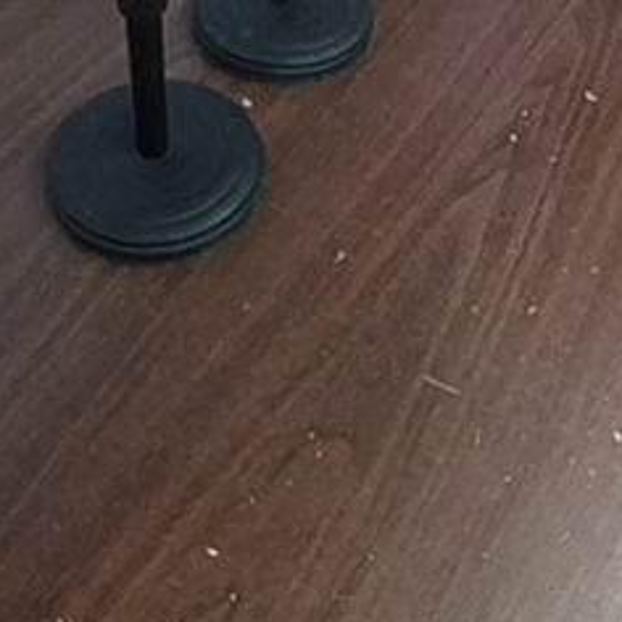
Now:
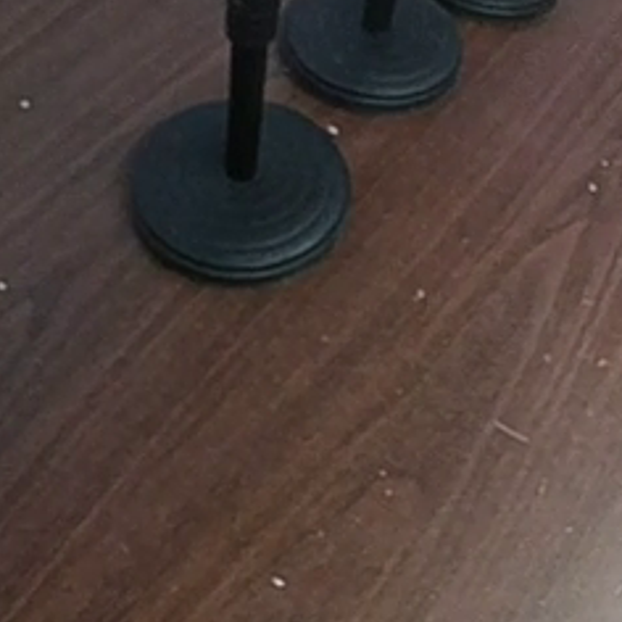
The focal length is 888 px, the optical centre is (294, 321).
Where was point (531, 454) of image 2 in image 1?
[463, 406]
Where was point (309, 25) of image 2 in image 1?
[219, 2]
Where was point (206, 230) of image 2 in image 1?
[122, 209]
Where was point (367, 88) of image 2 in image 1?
[278, 58]
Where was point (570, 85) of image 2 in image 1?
[486, 40]
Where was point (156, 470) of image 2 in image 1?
[85, 449]
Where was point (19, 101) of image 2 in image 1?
out of view
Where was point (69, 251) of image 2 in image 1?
out of view
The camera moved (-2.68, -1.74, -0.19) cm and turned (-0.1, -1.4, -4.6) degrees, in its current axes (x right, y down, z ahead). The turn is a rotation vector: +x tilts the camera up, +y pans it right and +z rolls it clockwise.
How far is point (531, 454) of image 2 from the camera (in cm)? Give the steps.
Same point in image 1: (463, 406)
Lens distortion: too large to triangulate
Depth ≈ 40.4 cm
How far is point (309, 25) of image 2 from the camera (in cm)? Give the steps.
Same point in image 1: (219, 2)
Lens distortion: too large to triangulate
Depth ≈ 51.0 cm
